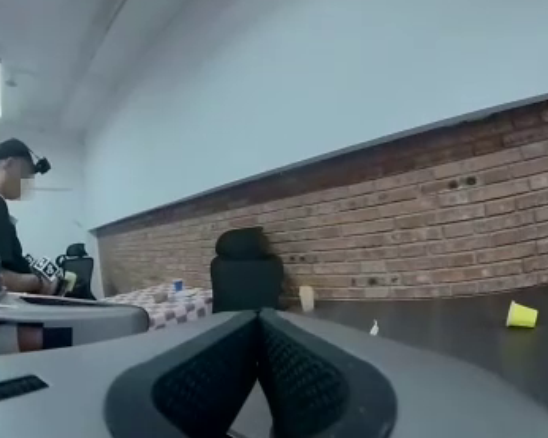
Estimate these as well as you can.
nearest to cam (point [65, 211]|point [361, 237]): point [361, 237]
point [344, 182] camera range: 1036 mm
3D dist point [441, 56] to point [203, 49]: 1408 mm
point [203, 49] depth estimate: 1337 mm
